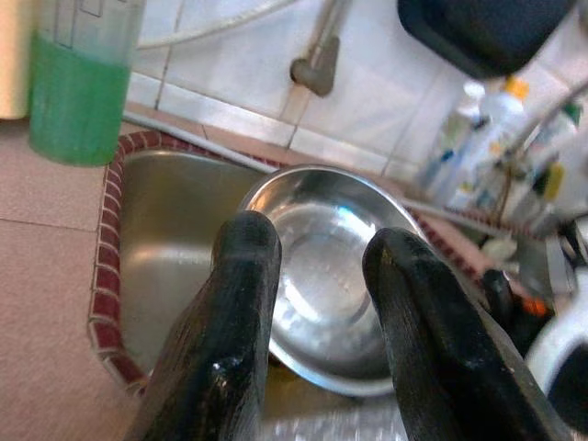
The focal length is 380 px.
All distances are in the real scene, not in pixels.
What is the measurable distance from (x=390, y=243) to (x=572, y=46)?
76.4 centimetres

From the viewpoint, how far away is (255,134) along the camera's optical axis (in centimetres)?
51.9

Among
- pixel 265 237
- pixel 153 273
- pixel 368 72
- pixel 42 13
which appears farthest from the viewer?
pixel 368 72

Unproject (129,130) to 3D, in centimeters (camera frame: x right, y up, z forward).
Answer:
(-16.8, 9.2, 37.9)

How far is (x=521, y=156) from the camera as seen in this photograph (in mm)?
682

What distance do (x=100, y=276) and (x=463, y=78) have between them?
601 millimetres

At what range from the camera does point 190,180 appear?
419 millimetres

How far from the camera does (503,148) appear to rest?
59.9 cm

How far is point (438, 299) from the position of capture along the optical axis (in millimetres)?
67

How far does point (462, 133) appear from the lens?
51.5 centimetres

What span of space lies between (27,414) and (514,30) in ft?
2.14

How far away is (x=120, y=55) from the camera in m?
0.26

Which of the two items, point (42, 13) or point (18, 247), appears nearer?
point (18, 247)

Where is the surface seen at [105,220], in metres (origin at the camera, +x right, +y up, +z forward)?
(-0.126, 0.000, 0.248)

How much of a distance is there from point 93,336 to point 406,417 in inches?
6.12

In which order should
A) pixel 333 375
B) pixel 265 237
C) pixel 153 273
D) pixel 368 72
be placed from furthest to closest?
1. pixel 368 72
2. pixel 153 273
3. pixel 333 375
4. pixel 265 237

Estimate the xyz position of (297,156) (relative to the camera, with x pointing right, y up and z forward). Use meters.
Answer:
(0.005, 0.092, 0.538)

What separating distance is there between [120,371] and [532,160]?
2.433 ft

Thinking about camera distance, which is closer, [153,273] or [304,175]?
[304,175]

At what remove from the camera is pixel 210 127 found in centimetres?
48.2

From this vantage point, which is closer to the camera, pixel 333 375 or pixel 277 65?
pixel 333 375

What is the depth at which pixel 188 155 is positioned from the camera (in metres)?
0.41

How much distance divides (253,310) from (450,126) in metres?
0.54
